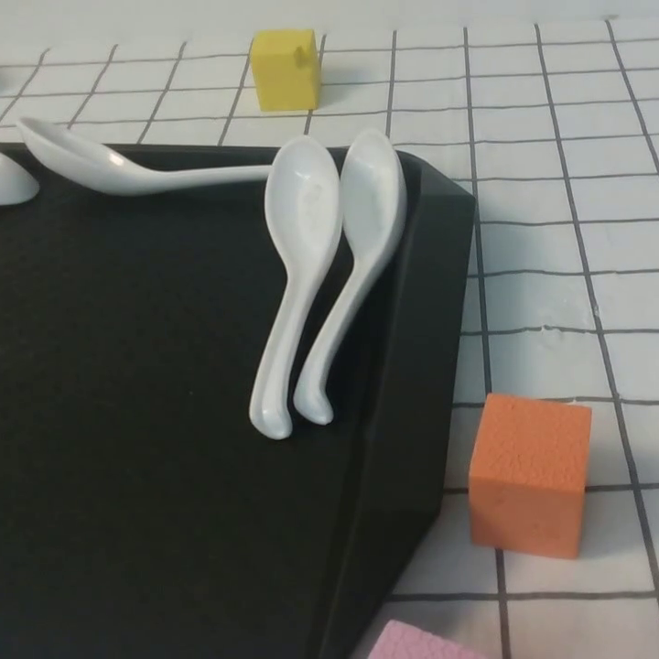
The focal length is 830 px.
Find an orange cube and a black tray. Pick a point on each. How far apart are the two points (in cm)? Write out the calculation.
Orange cube: at (531, 451), depth ~ 25.3 cm
Black tray: at (67, 515), depth ~ 28.8 cm
Difference across the image ~ 15.8 cm
Depth difference = 28.8 - 25.3 = 3.5 cm
Straight-line distance = sqrt(difference across the image**2 + depth difference**2) = sqrt(15.8**2 + 3.5**2) = 16.2 cm
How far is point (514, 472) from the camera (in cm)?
24.7
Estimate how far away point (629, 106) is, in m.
0.491
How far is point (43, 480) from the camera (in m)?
0.299
